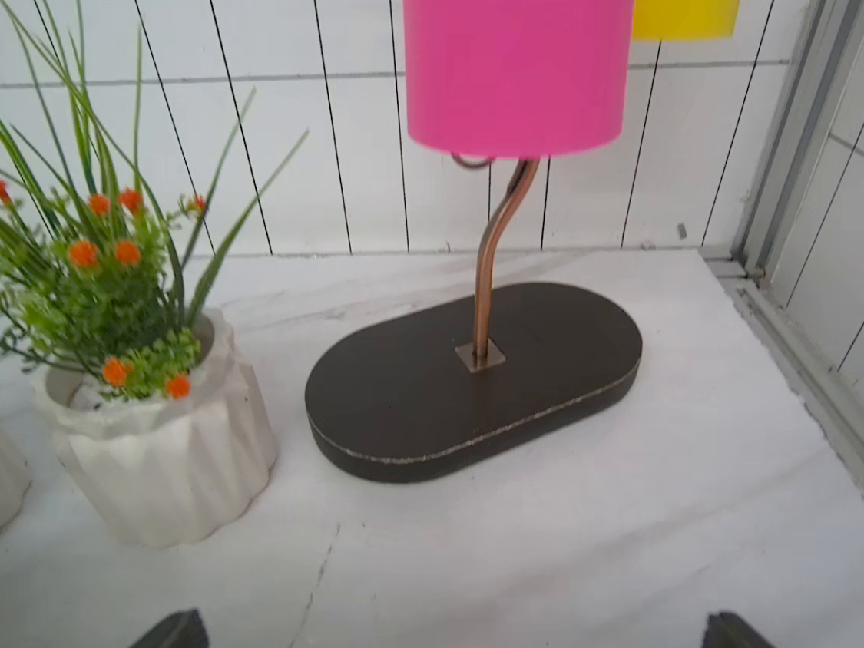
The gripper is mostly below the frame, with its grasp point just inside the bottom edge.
gripper tip distance to the potted gypsophila located at (x=64, y=264) - 16.3 centimeters
